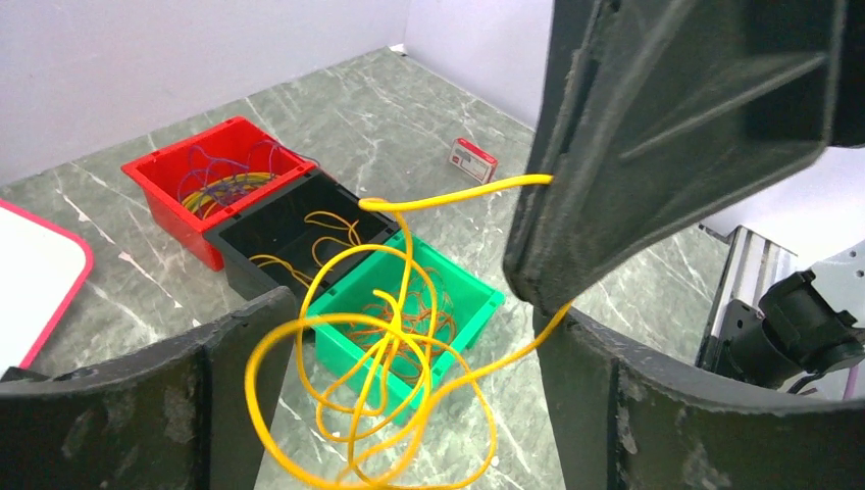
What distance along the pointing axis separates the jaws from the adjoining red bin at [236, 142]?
approximately 33.5 centimeters
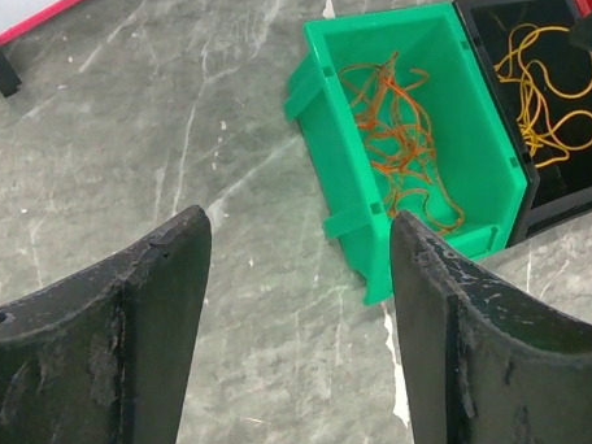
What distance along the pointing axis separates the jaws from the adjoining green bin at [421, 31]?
approximately 23.8 centimeters
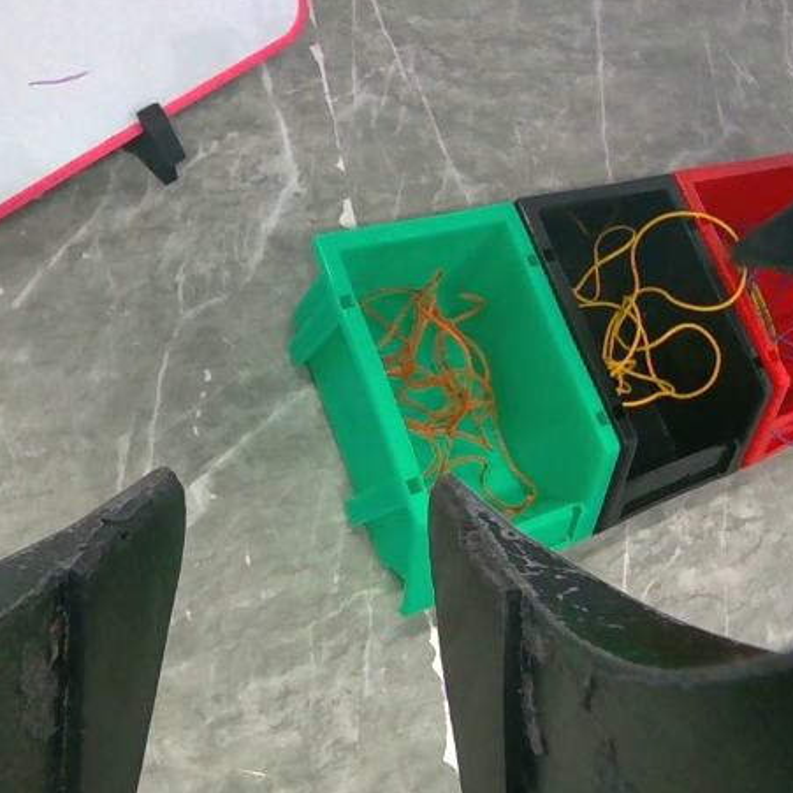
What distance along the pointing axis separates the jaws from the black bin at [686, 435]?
approximately 19.8 centimeters
